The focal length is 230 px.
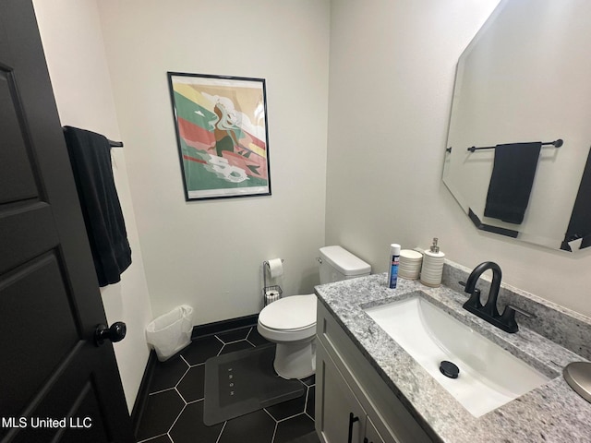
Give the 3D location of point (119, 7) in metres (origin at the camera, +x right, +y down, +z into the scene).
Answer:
(-1.03, -1.26, 1.38)

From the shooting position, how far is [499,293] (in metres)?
0.85

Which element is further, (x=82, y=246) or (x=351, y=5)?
(x=351, y=5)

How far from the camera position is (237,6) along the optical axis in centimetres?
158

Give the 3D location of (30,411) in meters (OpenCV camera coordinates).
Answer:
(-0.52, 0.37, 0.46)

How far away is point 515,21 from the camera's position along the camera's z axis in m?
0.76

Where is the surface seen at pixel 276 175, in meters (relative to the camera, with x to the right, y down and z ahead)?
(-0.16, -0.38, 1.93)

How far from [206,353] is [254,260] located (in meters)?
0.81

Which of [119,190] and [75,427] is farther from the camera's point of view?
[119,190]

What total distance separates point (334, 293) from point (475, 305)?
1.69 ft

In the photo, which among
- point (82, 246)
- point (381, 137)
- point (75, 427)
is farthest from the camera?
point (381, 137)

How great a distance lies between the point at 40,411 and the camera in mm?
481

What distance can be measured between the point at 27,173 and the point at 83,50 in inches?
41.2

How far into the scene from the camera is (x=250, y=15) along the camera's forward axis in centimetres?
161

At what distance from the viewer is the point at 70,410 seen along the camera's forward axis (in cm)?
57

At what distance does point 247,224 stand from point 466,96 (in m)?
1.56

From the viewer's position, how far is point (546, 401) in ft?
1.78

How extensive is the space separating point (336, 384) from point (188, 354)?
141cm

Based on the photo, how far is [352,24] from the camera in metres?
1.54

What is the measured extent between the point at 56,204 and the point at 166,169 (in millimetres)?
1149

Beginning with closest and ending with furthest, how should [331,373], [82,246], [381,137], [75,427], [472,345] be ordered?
[75,427]
[82,246]
[472,345]
[331,373]
[381,137]

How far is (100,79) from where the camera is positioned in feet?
4.25

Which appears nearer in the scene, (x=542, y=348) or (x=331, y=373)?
(x=542, y=348)
